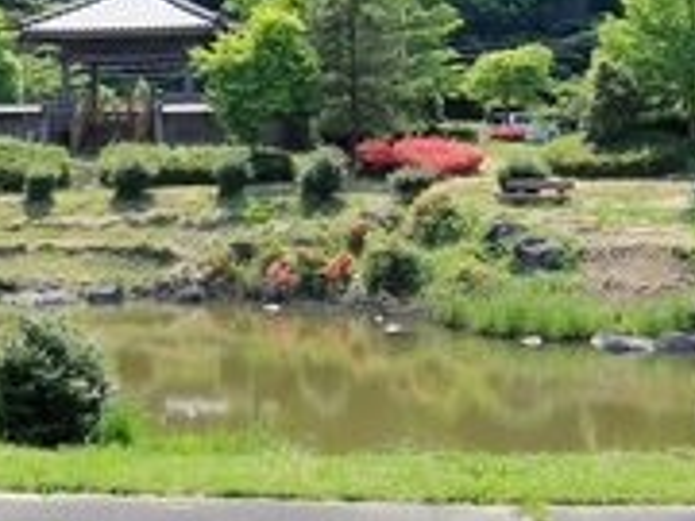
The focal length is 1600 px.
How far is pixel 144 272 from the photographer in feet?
106

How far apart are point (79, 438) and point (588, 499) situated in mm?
5619

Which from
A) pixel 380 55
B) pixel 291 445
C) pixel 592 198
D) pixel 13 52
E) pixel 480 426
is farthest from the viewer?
pixel 13 52

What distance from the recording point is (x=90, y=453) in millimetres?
12241

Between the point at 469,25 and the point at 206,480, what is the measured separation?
206 feet

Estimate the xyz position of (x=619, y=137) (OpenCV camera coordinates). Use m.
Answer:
(6.56, -3.05, 40.19)

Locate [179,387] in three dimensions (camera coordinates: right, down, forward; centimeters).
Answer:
(-238, 179, 2240)

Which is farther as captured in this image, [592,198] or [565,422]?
[592,198]

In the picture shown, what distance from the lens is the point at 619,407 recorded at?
21.1 metres

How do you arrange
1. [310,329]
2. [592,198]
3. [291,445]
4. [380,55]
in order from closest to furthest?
[291,445] < [310,329] < [592,198] < [380,55]

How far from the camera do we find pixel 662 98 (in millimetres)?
42126

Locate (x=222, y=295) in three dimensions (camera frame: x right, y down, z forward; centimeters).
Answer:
(-246, 67, 3092)

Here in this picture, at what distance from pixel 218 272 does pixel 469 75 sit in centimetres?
2233

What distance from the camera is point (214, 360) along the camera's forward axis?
24.7 m

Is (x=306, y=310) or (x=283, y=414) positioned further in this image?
(x=306, y=310)

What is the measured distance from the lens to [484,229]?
31610mm

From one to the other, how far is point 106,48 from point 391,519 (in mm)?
38302

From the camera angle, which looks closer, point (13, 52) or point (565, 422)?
point (565, 422)

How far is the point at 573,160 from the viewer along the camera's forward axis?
38198mm

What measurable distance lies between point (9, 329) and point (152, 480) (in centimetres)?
417

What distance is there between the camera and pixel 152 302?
100 ft

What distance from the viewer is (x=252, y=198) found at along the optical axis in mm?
35844

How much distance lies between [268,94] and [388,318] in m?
12.8
